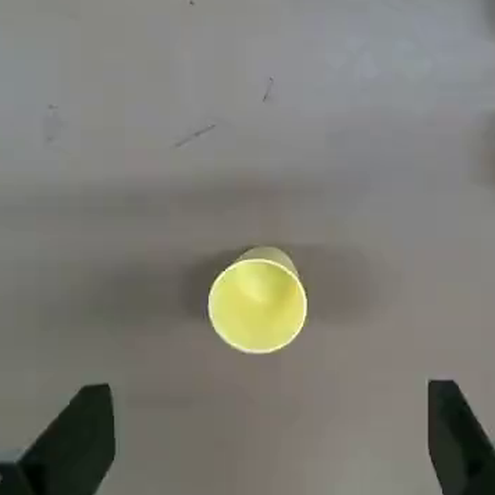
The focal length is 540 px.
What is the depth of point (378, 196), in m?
0.487
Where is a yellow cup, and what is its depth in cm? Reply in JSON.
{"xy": [257, 296], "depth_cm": 44.1}
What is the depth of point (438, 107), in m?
0.474
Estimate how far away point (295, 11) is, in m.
0.462
